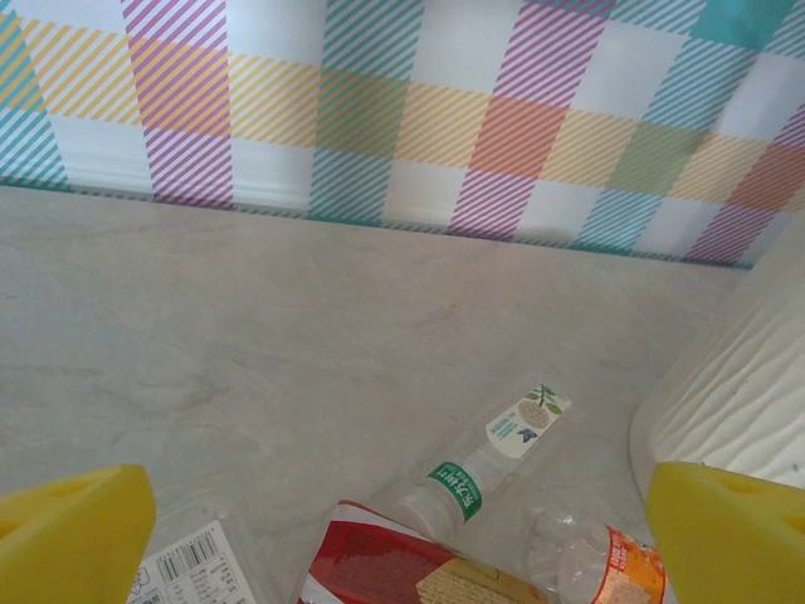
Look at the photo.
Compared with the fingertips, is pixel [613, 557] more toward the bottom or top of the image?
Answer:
bottom
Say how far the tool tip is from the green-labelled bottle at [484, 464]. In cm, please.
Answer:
~26.7 centimetres
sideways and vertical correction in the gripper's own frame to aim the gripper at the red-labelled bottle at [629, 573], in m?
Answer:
right by 0.144 metres / down by 0.209 metres
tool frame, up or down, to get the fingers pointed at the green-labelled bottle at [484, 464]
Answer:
down
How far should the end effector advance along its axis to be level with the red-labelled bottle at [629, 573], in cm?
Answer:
~13.0 centimetres
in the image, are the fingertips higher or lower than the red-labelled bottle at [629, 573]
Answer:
higher
